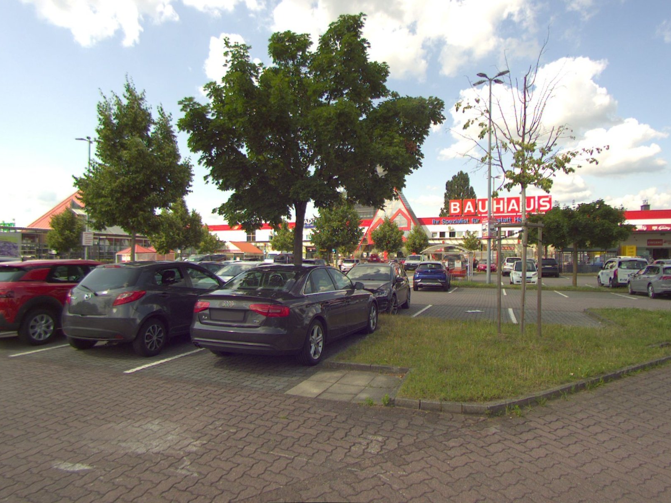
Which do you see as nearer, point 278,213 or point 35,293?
point 35,293

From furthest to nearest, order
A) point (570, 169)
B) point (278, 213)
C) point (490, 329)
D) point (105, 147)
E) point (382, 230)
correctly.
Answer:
1. point (382, 230)
2. point (105, 147)
3. point (278, 213)
4. point (490, 329)
5. point (570, 169)

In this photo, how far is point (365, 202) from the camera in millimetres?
10749

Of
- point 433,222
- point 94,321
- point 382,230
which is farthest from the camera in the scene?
point 433,222

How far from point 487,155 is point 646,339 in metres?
4.07

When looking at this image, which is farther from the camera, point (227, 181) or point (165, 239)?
point (165, 239)

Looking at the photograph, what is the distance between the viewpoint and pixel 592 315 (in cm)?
1139

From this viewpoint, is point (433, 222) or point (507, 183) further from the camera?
point (433, 222)

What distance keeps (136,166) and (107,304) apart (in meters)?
6.64

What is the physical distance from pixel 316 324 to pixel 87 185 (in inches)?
368

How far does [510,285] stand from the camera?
2402 cm

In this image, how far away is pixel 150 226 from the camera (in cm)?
1367

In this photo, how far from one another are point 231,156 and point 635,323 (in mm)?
9234

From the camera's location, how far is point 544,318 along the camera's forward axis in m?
10.7

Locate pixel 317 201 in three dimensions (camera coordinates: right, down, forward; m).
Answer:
(-0.40, -1.05, 9.01)

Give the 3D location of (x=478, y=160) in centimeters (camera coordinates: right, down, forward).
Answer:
(233, -143, 687)

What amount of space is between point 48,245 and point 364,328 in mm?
40264

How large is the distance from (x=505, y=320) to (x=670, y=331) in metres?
2.83

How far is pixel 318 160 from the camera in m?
10.3

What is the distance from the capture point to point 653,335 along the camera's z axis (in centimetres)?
753

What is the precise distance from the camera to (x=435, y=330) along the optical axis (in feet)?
25.0

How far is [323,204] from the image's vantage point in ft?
29.5

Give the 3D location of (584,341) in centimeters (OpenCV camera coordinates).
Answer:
(404, 141, 686)
